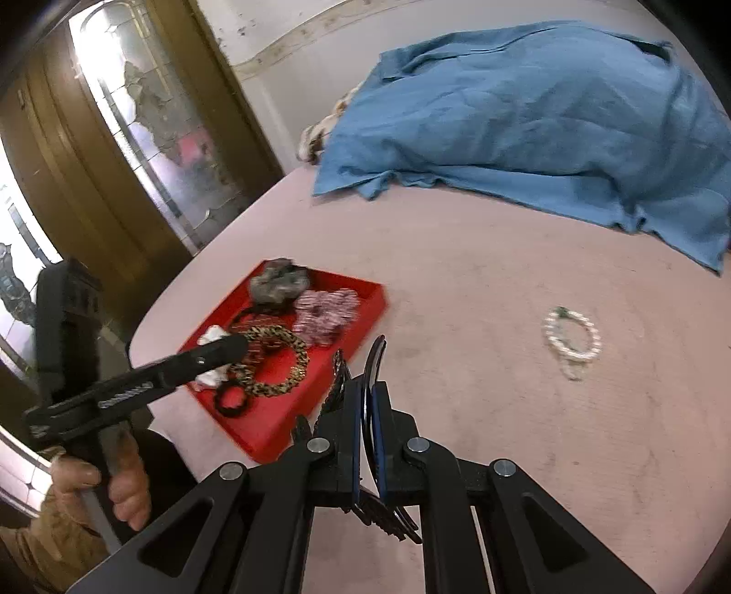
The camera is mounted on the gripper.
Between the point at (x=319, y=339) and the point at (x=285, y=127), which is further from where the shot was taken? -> the point at (x=285, y=127)
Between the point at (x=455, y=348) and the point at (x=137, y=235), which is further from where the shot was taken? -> the point at (x=137, y=235)
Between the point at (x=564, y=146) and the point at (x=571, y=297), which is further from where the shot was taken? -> the point at (x=564, y=146)
